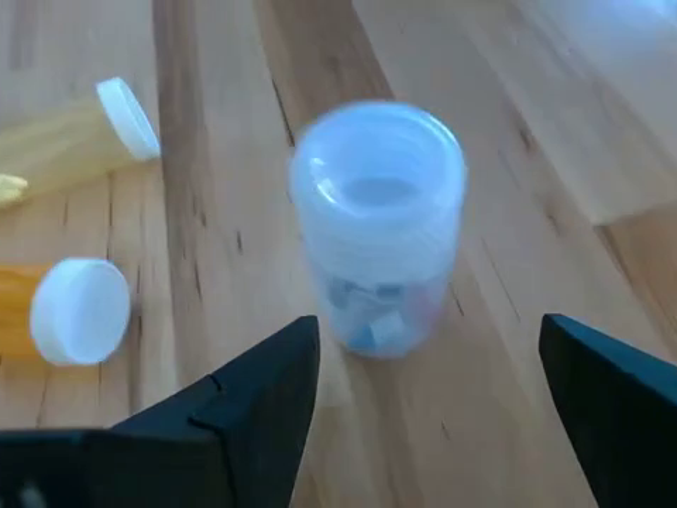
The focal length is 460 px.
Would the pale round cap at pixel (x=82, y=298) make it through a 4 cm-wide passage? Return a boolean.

True

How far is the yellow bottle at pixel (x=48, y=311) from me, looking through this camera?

10.4 cm.

